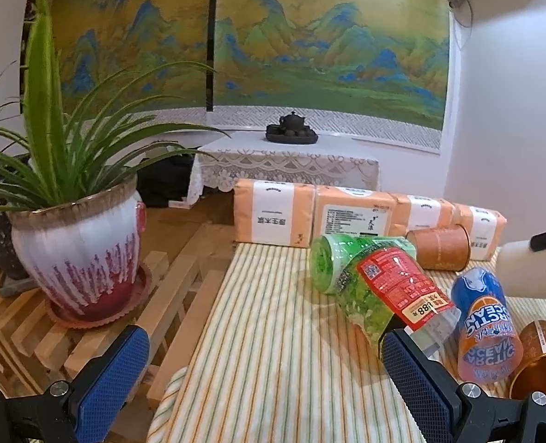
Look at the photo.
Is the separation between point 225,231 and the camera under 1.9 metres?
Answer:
Yes.
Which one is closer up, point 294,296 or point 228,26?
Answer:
Point 294,296.
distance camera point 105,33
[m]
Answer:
1.44 metres.
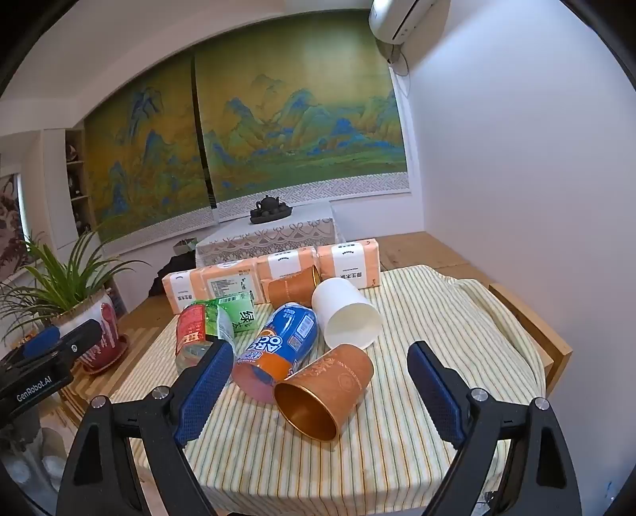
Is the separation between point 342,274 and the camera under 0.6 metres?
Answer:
Yes.
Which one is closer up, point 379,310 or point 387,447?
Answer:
Point 387,447.
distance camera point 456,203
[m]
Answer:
1.23 metres.
